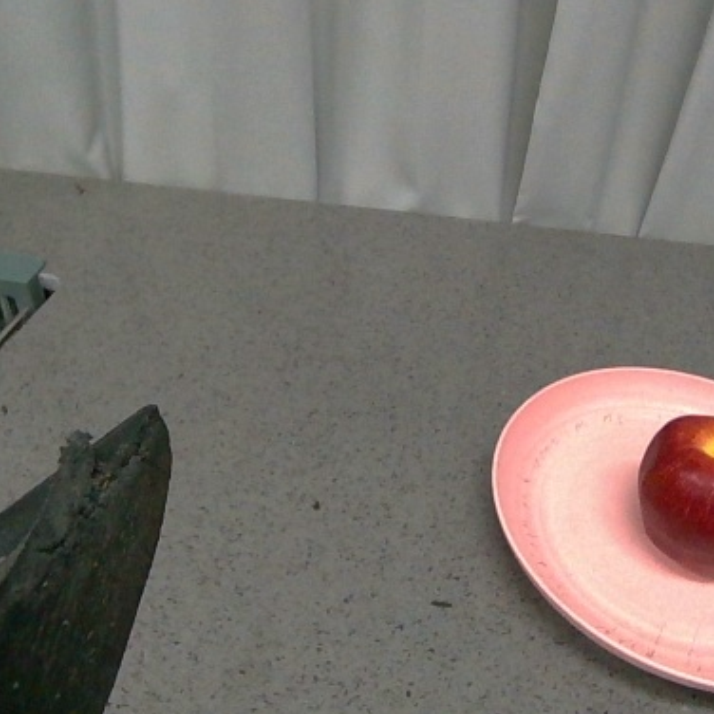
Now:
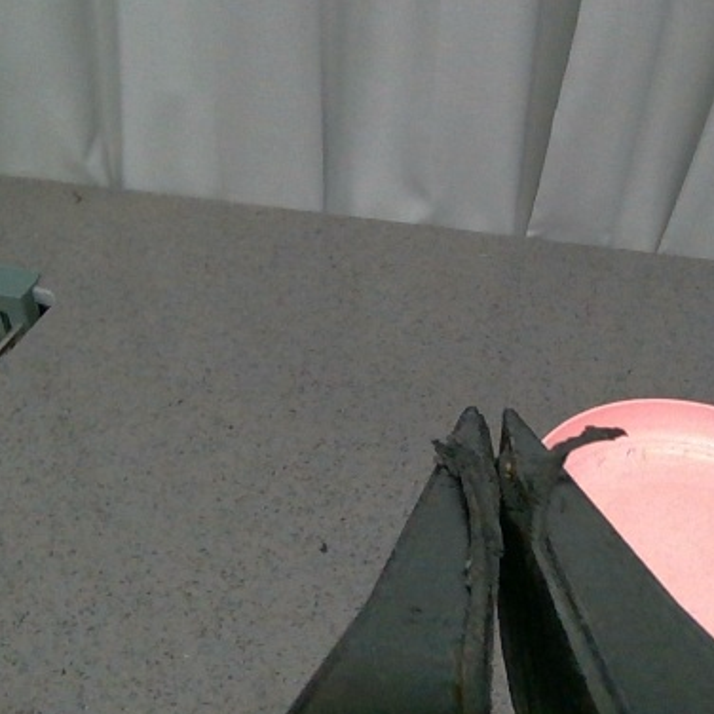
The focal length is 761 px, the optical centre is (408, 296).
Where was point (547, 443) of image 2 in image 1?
[527, 408]
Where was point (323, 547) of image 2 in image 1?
[316, 505]
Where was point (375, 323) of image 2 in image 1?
[365, 303]
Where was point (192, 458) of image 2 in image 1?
[192, 426]
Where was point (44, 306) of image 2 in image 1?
[49, 291]
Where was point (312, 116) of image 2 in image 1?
[304, 109]
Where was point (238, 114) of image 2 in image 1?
[233, 108]
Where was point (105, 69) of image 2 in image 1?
[105, 65]
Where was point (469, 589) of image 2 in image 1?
on the gripper
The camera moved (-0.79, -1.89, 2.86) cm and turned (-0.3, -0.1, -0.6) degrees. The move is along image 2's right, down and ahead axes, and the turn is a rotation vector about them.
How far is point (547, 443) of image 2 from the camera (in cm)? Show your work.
Match in image 1: (527, 408)
Lens distortion: small
With the camera's turn undone = (527, 408) rotated by (0.3, 0.1, 0.6) degrees = (527, 405)
Shift in y = 405 - 443 = -38 px
Pixels from centre = 405 - 296 = 109 px
Depth = (focal length * move down - pixels from centre * move ahead) / shift = (761 * (-1.89) - 109 * 2.86) / (-38) = (-1438.29 - 311.74) / (-38) = -1750.03 / (-38) = 46.1 cm
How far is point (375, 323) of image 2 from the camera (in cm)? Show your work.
Match in image 1: (365, 303)
Lens distortion: small
With the camera's turn undone = (365, 303) rotated by (0.3, 0.1, 0.6) degrees = (366, 299)
Shift in y = 299 - 323 = -24 px
Pixels from centre = 299 - 296 = 3 px
Depth = (focal length * move down - pixels from centre * move ahead) / shift = (761 * (-1.89) - 3 * 2.86) / (-24) = (-1438.29 - 8.58) / (-24) = -1446.87 / (-24) = 60.3 cm
